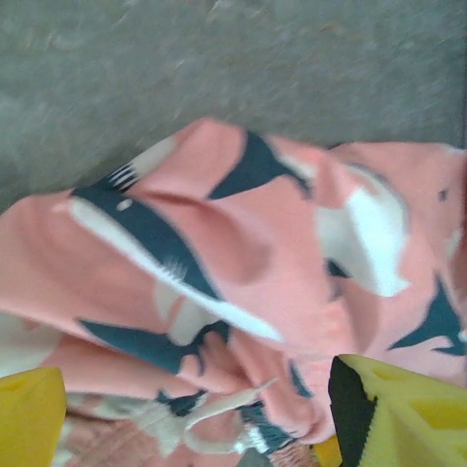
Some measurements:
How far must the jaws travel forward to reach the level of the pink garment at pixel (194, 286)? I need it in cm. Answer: around 5.7 centimeters
